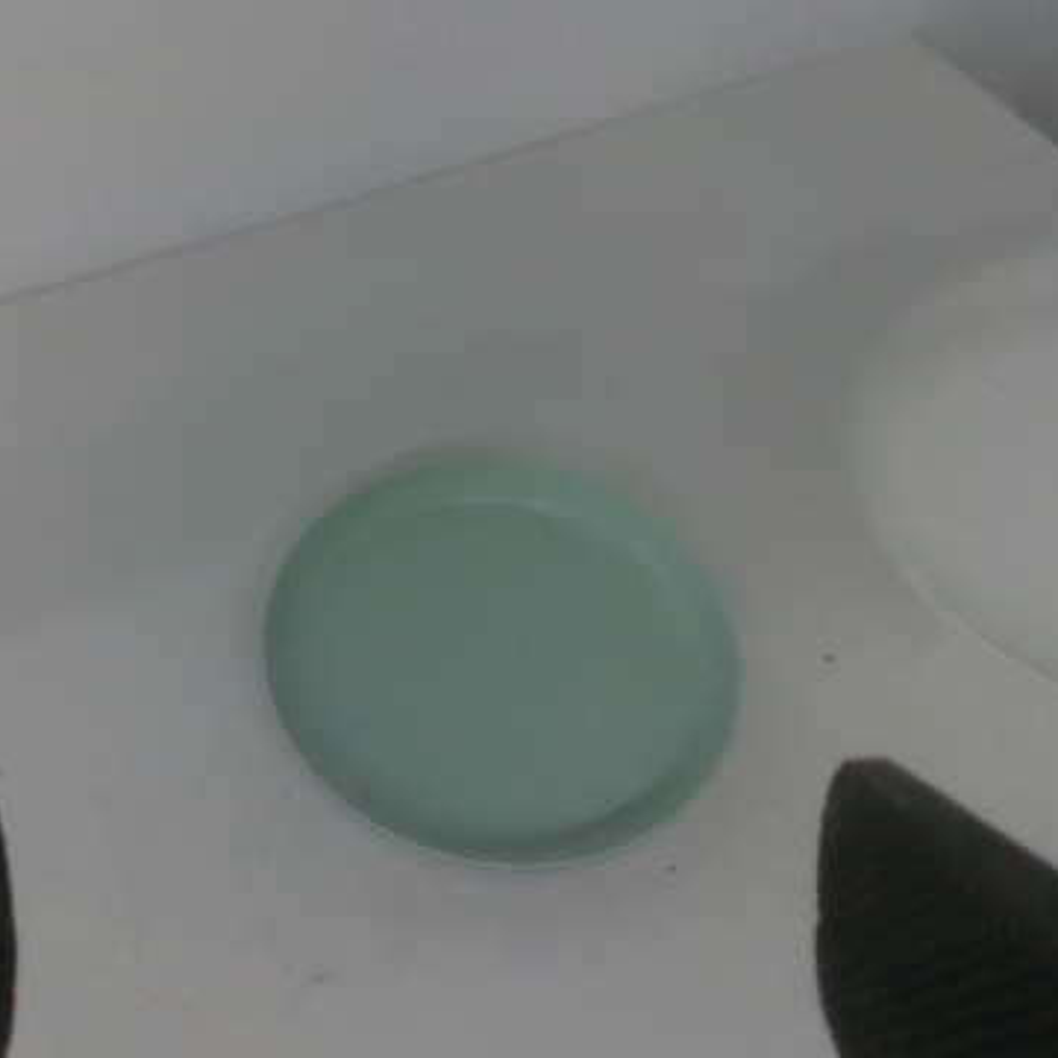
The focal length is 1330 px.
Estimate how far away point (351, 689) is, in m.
0.517
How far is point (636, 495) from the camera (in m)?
0.594
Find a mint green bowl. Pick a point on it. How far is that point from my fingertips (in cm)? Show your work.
Where the fingertips would meet: at (426, 855), depth ≈ 11.9 cm
Mint green bowl: at (504, 665), depth ≈ 52.9 cm
Ahead = object depth − fingertip depth = 52.9 − 11.9 = 41.0 cm
Right of the fingertips ≈ 4.4 cm
Down from the fingertips ≈ 2.3 cm
Total distance = √(ahead² + right² + down²) = √(41.0² + 4.4² + 2.3²) = 41.3 cm
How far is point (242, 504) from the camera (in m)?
0.579
